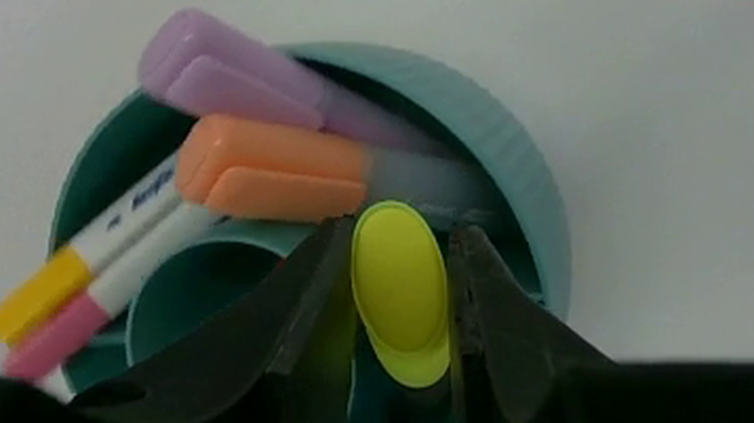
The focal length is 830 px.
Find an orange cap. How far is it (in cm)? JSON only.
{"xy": [243, 167], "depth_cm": 17.8}
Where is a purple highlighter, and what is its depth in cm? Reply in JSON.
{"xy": [201, 66], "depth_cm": 17.0}
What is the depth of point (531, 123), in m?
0.291
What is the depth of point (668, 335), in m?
0.290
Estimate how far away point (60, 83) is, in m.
0.337
